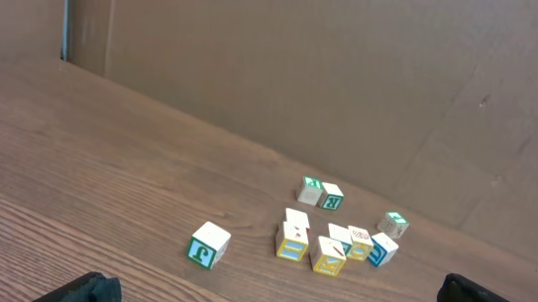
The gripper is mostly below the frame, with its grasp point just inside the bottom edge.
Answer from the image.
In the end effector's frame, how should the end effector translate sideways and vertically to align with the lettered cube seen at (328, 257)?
right: 70 mm, down: 167 mm
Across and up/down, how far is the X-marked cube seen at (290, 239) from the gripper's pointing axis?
right: 27 mm, down: 146 mm
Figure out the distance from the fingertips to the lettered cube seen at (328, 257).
283 mm
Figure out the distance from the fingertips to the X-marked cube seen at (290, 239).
269 mm
